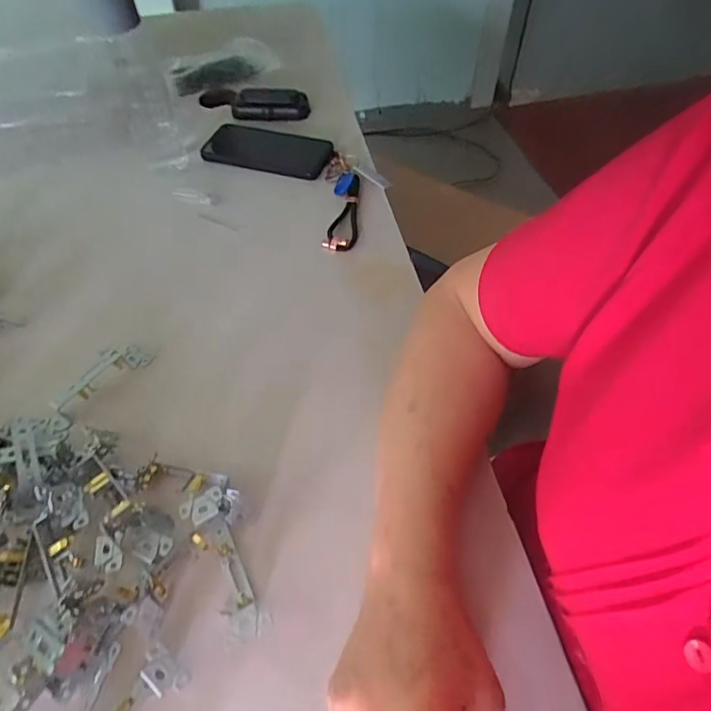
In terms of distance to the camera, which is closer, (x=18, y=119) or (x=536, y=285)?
(x=536, y=285)

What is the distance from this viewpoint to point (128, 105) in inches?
22.16

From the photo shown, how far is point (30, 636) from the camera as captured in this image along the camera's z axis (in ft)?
0.965

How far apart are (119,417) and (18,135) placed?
0.449 m

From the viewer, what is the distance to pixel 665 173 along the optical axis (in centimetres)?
23.4

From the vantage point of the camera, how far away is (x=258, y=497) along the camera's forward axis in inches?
15.36

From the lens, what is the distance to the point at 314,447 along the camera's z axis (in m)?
0.426

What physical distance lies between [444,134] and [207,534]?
227.5cm

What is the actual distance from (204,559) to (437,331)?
0.244 metres

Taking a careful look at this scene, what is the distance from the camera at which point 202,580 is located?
34.8 cm

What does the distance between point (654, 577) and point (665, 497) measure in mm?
36

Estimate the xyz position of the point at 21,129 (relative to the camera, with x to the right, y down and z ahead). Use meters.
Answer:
(-0.425, -0.288, 0.617)

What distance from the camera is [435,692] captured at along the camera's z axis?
0.250 metres

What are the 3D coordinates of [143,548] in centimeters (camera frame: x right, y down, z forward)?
(-14.9, 13.6, 34.2)

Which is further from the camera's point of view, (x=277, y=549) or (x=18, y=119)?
(x=18, y=119)

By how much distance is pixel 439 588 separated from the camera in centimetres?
29.3

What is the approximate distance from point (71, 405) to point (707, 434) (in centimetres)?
45.9

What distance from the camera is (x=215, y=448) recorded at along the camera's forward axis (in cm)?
42.3

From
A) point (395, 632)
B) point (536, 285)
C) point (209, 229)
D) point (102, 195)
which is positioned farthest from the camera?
point (102, 195)

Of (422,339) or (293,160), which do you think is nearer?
(422,339)

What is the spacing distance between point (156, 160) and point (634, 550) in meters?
0.662

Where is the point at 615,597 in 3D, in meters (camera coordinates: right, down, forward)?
(0.121, 0.112, 0.225)

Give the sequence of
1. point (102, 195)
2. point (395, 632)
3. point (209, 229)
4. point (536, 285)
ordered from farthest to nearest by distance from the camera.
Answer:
1. point (102, 195)
2. point (209, 229)
3. point (536, 285)
4. point (395, 632)
